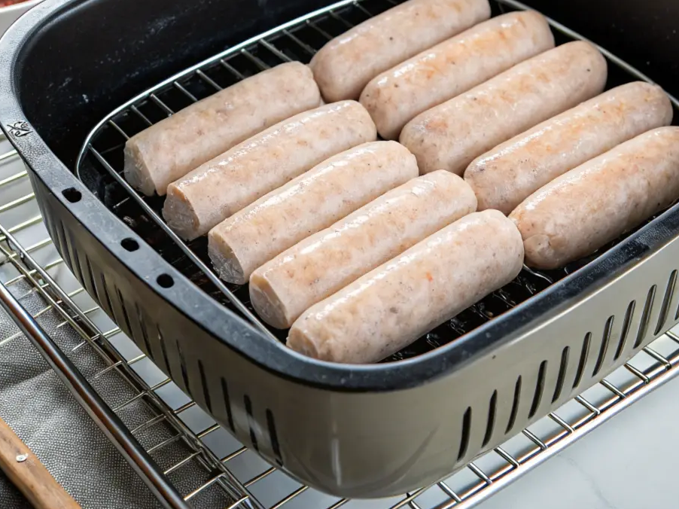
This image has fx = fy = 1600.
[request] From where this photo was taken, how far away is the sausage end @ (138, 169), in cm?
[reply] 67.9 cm
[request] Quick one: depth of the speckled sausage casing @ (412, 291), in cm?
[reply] 60.1 cm
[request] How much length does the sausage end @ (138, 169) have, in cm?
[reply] 2.5 cm
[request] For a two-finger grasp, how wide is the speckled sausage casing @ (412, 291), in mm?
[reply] 30 mm
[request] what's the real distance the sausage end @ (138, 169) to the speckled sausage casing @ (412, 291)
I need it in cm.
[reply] 14.4 cm
